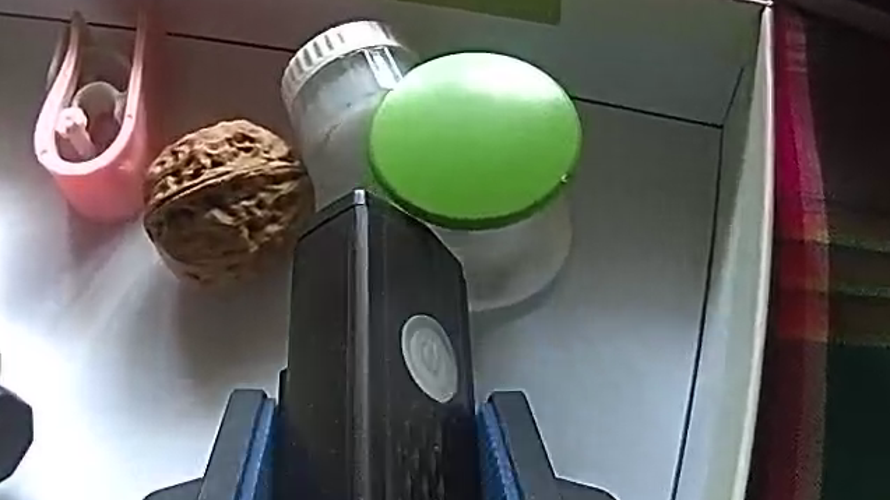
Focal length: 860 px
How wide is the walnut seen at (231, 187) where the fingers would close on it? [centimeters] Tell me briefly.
Around 2.9 cm, I'd say.

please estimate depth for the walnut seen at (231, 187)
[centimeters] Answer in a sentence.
I'd estimate 14.1 cm.

